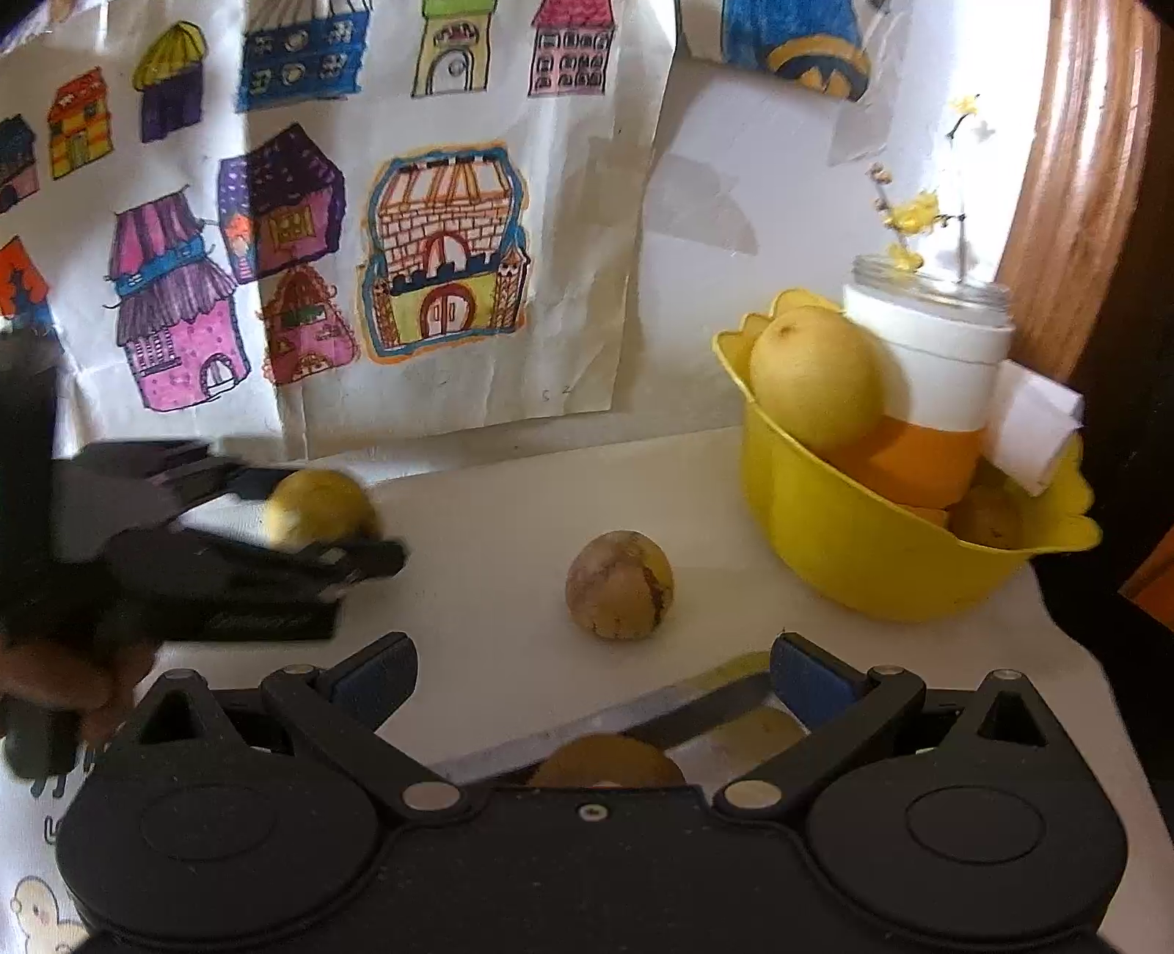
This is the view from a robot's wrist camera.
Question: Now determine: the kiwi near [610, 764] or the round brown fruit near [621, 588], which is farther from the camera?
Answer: round brown fruit

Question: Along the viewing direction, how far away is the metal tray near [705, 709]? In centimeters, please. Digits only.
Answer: 21.2

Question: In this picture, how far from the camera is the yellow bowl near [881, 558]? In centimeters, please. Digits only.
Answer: 20.5

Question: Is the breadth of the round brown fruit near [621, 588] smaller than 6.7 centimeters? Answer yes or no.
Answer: Yes

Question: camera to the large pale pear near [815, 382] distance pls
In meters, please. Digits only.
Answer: 0.180

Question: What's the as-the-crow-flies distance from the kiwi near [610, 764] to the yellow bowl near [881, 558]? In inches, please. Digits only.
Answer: 5.4

